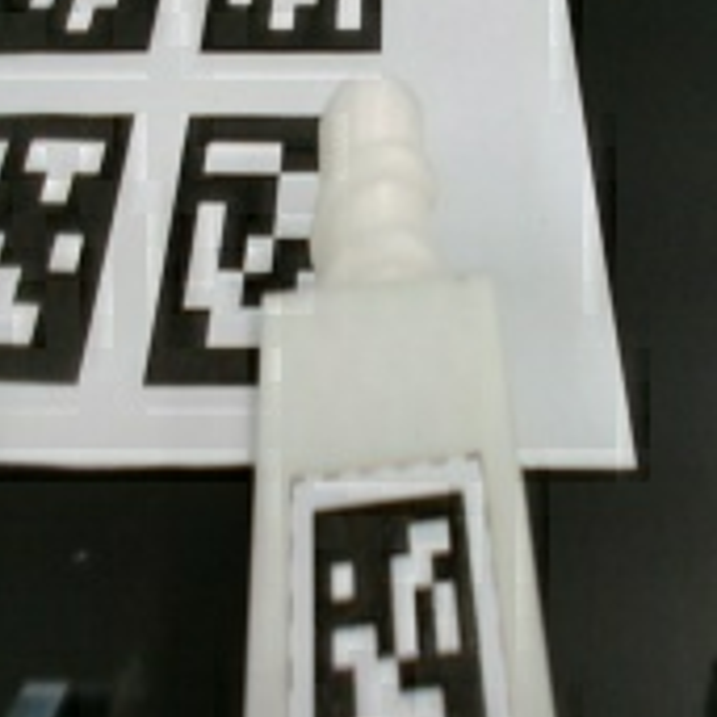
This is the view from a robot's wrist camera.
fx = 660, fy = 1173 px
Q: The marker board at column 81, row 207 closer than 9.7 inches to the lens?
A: yep
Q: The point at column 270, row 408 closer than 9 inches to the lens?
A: yep
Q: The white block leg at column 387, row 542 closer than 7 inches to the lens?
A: yep
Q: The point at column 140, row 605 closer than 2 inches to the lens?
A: nope
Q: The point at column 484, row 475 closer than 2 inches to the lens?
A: nope
